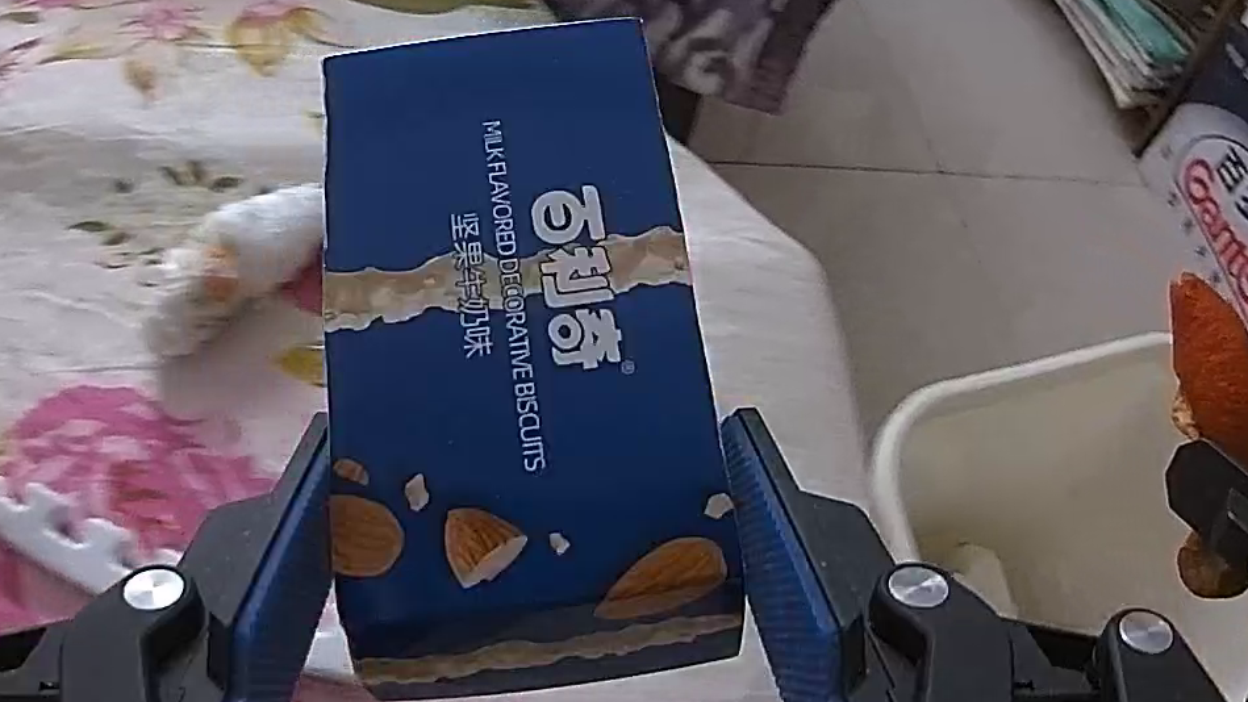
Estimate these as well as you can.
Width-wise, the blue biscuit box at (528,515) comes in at 5.2 cm.
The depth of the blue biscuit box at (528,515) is 10.1 cm.
